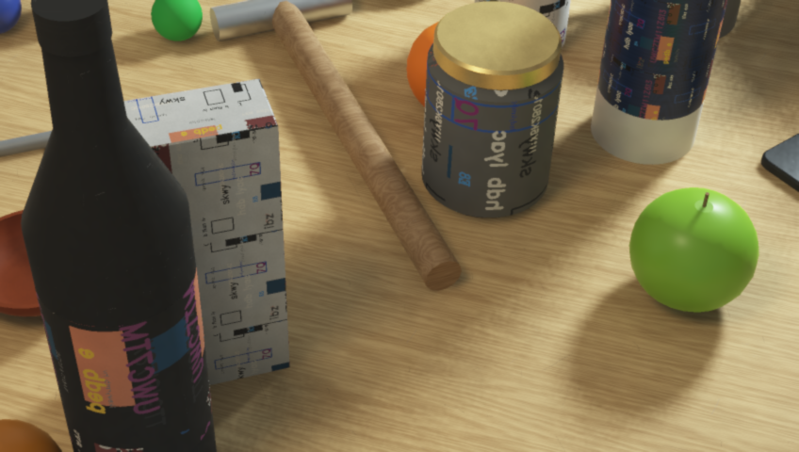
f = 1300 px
The straight-line distance between the jar @ 491,108 and point 95,40 is 13 inches.
Seen from the camera, the hammer @ 346,121 lies at a depth of 36 inches.
The estimated depth of the bottle @ 112,255 from the camera is 22 inches.
Seen from the camera, the jar @ 491,108 lies at a depth of 32 inches.
The vector from the ball @ 176,18 to the hammer @ 346,121 has a length of 7 inches.
Point 138,425 lies at roughly 25 inches from the camera.
From where the picture was taken, point 573,421 is about 30 inches away.
Seen from the camera, the ball @ 176,18 lies at a depth of 39 inches.
